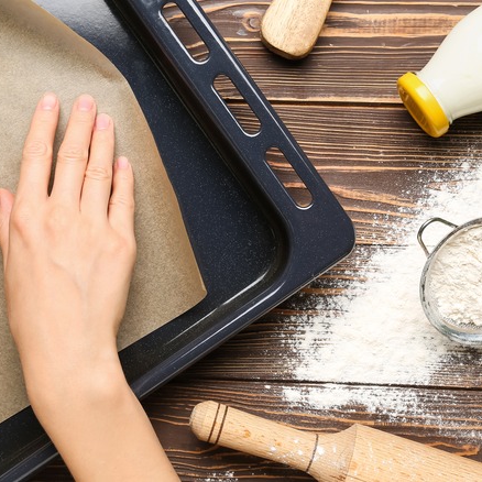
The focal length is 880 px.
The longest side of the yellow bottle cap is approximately 4.4 cm.
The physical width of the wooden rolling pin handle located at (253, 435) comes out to 2.2 cm.
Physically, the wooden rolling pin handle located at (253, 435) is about 7.6 cm in length.
